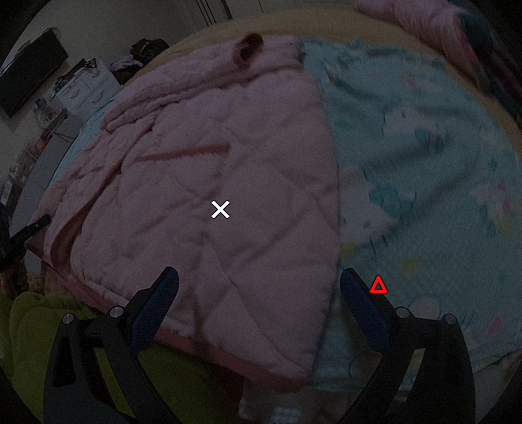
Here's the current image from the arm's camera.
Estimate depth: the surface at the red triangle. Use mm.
114 mm
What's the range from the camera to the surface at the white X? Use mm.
146 mm
